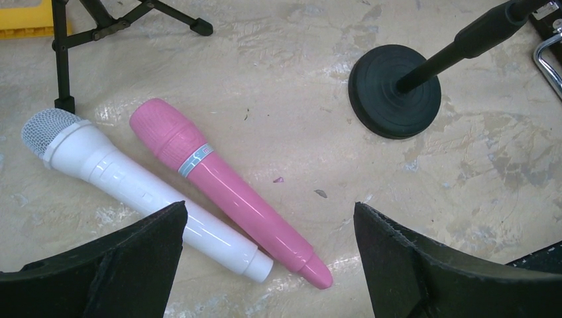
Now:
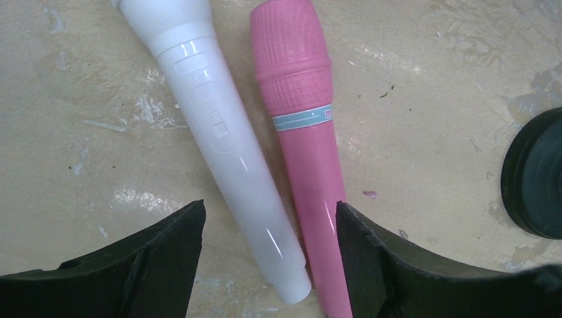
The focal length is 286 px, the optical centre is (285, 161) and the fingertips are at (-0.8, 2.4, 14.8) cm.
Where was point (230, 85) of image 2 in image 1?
[140, 169]
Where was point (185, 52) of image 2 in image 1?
[101, 168]
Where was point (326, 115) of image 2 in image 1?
[204, 152]
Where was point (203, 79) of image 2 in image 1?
[120, 175]
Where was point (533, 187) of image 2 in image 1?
[377, 110]
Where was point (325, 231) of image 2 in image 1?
[253, 218]
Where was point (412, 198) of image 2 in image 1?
[308, 165]
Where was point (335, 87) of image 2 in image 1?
[211, 132]
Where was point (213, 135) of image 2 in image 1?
[145, 203]
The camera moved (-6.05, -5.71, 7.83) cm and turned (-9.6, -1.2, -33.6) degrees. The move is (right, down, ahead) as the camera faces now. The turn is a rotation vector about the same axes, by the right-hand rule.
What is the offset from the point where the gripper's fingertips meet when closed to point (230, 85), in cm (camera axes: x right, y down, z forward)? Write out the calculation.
In image 1: (140, 169)
Lens distortion: small
Without the rotation = (140, 169) rotated by (9.6, 1.2, 33.6) degrees = (177, 41)
Shift in x = 177 − 230 = -53 px
Pixels from centre = 177 − 285 = -108 px
Depth = (focal length × move right − pixels from centre × move ahead) / shift = (286 × (-6.05) − (-108) × 7.83) / (-53) = (-1730.3 − (-845.64)) / (-53) = -884.66 / (-53) = 16.7 cm
Right of the camera = (x − centre x) × depth / focal length = (230 − 285) × 16.7 / 286 = -3.2 cm
Down from the camera = (y − centre y) × depth / focal length = (85 − 161) × 16.7 / 286 = -4.4 cm
From the fingertips = (right, down, depth) − fingertips = (-3.2, -4.4, 16.7) − (-0.8, 2.4, 14.8) = (-2.4, -6.8, 1.9) cm
Would closing now pinch that exact spot? no
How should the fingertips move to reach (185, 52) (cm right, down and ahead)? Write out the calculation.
In image 1: (101, 168)
Lens distortion: small
Without the rotation = (101, 168) rotated by (9.6, 1.2, 33.6) degrees = (143, 18)
Shift in x = 143 − 185 = -42 px
Pixels from centre = 143 − 285 = -142 px
Depth = (focal length × move right − pixels from centre × move ahead) / shift = (286 × (-6.05) − (-142) × 7.83) / (-42) = (-1730.3 − (-1111.86)) / (-42) = -618.44 / (-42) = 14.7 cm
Right of the camera = (x − centre x) × depth / focal length = (185 − 285) × 14.7 / 286 = -5.1 cm
Down from the camera = (y − centre y) × depth / focal length = (52 − 161) × 14.7 / 286 = -5.6 cm
From the fingertips = (right, down, depth) − fingertips = (-5.1, -5.6, 14.7) − (-0.8, 2.4, 14.8) = (-4.3, -8.0, -0.1) cm
Would closing now pinch that exact spot? no
